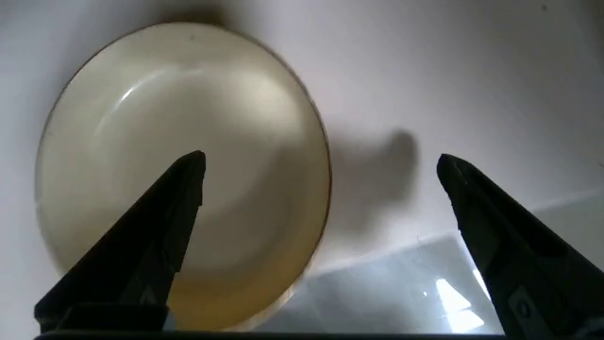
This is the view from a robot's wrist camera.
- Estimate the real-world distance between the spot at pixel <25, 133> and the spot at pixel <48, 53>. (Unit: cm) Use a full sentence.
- The straight-line distance between the spot at pixel <25, 133> and the spot at pixel <48, 53> is 5.1 centimeters.
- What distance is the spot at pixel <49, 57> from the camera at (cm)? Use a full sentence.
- The range from the camera to the spot at pixel <49, 57> is 18.8 centimeters.
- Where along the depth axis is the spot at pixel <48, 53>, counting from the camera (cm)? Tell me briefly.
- The depth of the spot at pixel <48, 53> is 18.7 centimeters.
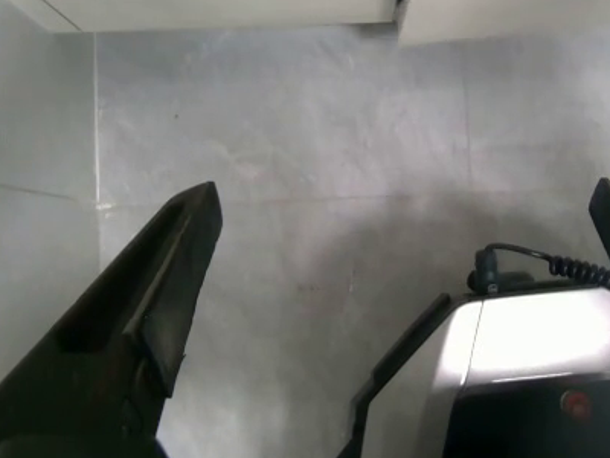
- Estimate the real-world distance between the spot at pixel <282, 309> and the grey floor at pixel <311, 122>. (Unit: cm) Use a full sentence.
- The straight-line distance between the spot at pixel <282, 309> and the grey floor at pixel <311, 122> is 27.5 centimeters.
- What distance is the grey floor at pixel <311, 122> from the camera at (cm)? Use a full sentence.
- The range from the camera to the grey floor at pixel <311, 122> is 73.1 centimeters.
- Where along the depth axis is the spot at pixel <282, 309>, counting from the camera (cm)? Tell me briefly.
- The depth of the spot at pixel <282, 309> is 74.3 centimeters.
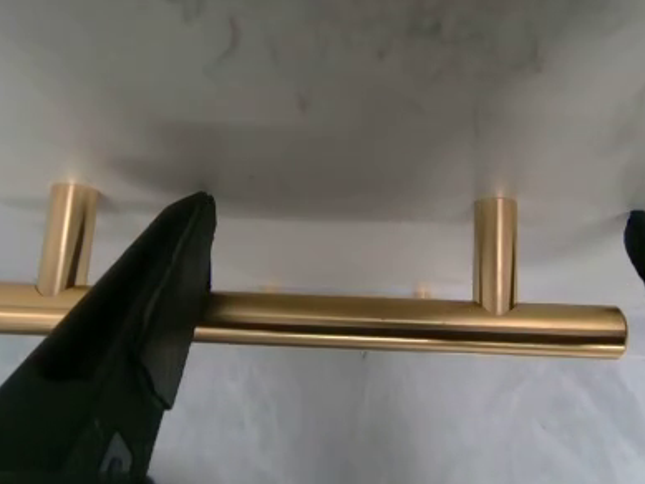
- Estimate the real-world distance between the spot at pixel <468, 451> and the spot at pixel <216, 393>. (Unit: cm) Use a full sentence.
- The straight-line distance between the spot at pixel <468, 451> and the spot at pixel <216, 393> is 22.8 centimeters.
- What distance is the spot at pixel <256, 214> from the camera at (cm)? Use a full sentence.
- The range from the camera to the spot at pixel <256, 214> is 19.3 centimeters.
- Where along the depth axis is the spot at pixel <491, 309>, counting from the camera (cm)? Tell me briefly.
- The depth of the spot at pixel <491, 309> is 14.6 centimeters.
